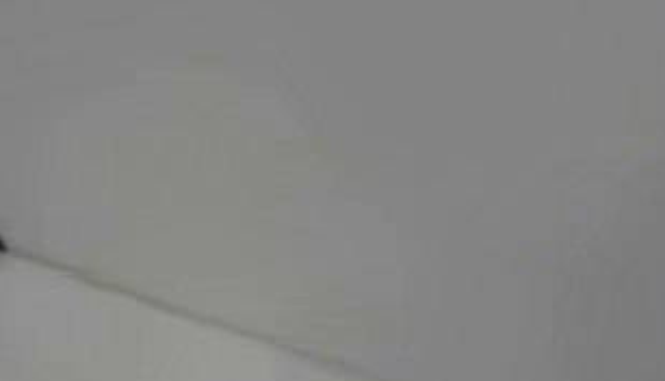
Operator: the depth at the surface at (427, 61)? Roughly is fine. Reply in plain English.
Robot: The surface at (427, 61) is at a depth of 50 cm.
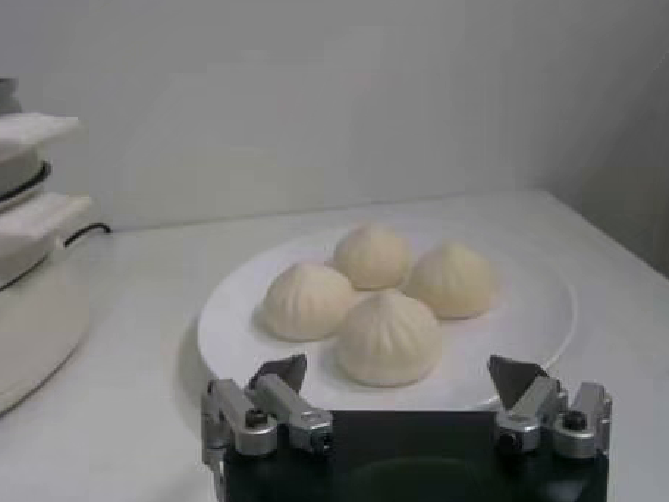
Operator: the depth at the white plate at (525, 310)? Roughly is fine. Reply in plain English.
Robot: The white plate at (525, 310) is at a depth of 40 cm.
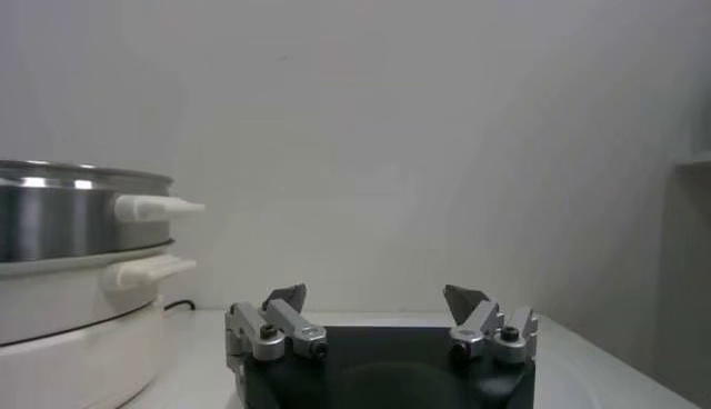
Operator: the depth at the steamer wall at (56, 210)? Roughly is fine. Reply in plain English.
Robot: The steamer wall at (56, 210) is at a depth of 28 cm.
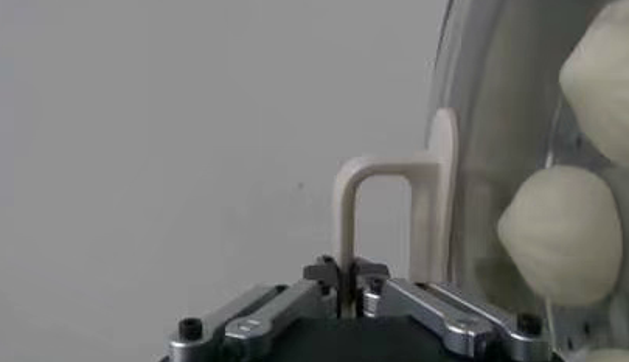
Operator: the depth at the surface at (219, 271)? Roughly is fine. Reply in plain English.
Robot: The surface at (219, 271) is at a depth of 54 cm.
